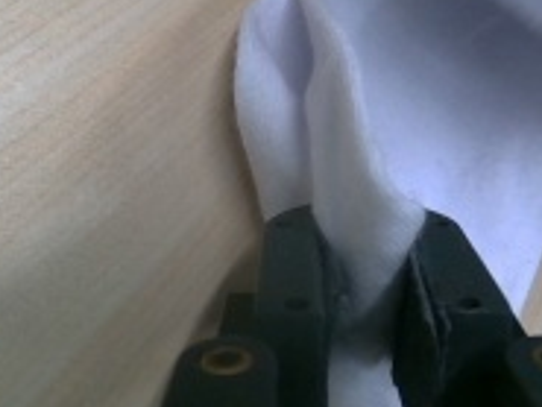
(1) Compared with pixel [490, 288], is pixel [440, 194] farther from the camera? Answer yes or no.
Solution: yes
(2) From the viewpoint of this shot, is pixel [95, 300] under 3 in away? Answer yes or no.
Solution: no
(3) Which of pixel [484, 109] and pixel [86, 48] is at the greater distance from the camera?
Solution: Pixel [484, 109] is farther.
